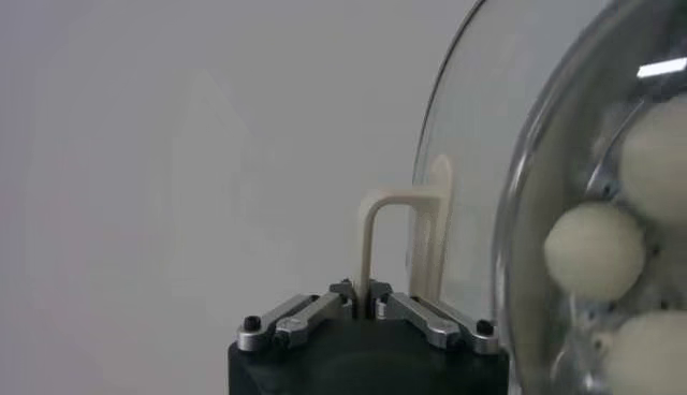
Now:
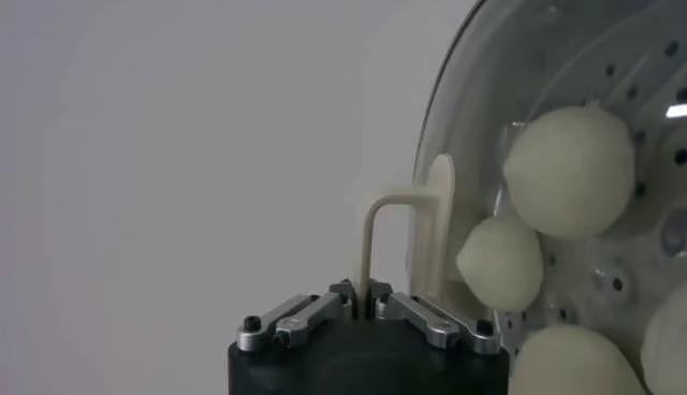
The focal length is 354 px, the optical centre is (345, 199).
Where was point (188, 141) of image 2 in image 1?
[271, 113]
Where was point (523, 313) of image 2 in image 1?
[611, 303]
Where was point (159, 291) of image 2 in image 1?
[225, 253]
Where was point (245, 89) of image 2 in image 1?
[330, 69]
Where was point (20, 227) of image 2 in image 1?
[112, 177]
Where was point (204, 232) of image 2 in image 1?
[274, 202]
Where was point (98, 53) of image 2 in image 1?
[199, 23]
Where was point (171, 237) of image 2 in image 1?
[243, 203]
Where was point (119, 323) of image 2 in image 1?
[186, 278]
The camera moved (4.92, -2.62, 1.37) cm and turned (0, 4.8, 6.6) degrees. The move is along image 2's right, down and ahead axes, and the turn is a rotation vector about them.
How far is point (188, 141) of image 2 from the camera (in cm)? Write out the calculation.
Same point in image 1: (271, 113)
Lens distortion: small
Corrected for the turn = (271, 113) rotated by (0, -4.8, -6.6) degrees = (230, 122)
Shift in x = 230 - 188 = 42 px
Pixels from centre = 230 - 345 = -115 px
Depth = (focal length * move right - pixels from centre * move ahead) / shift = (354 * 4.92 - (-115) * 1.37) / 42 = (1741.68 - (-157.55)) / 42 = 1899.23 / 42 = 45.2 cm
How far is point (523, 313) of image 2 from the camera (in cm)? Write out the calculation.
Same point in image 1: (611, 303)
Lens distortion: small
Corrected for the turn = (611, 303) rotated by (0, -4.8, -6.6) degrees = (577, 269)
Shift in x = 577 - 523 = 54 px
Pixels from centre = 577 - 345 = 232 px
Depth = (focal length * move right - pixels from centre * move ahead) / shift = (354 * 4.92 - 232 * 1.37) / 54 = (1741.68 - 317.84) / 54 = 1423.84 / 54 = 26.4 cm
